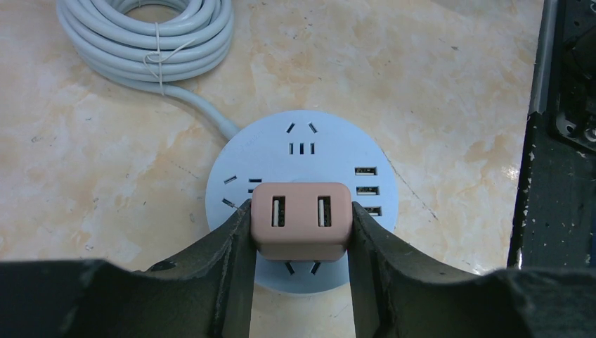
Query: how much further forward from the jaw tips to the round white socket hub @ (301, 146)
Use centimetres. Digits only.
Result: 4.6
